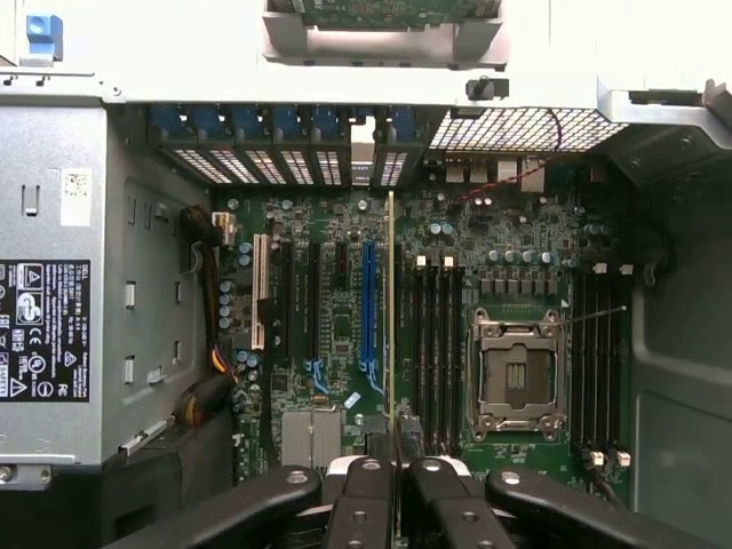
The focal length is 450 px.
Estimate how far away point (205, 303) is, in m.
0.337
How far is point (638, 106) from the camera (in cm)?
21.8
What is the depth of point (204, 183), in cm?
33.1
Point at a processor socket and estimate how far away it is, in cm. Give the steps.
Pixel: (515, 380)
Edge pixels: (515, 323), (515, 430)
Apparent size = 430 - 323 = 107 px
Actual size ≈ 8.2 cm
Distance from the camera = focal length * actual size / apparent size = 450 * 8.2 / 107 = 34.5 cm
